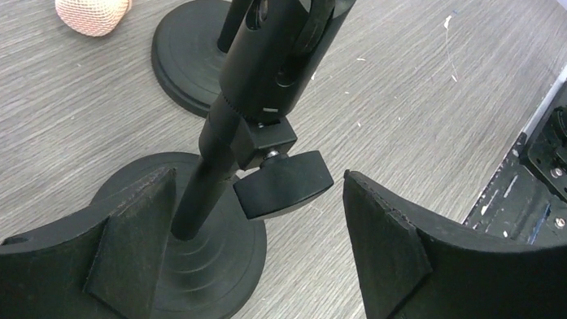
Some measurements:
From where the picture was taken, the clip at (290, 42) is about 10.0 cm away.
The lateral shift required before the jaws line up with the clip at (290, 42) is 1.0 cm to the right.
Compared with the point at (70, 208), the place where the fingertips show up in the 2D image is higher.
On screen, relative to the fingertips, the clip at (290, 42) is higher.
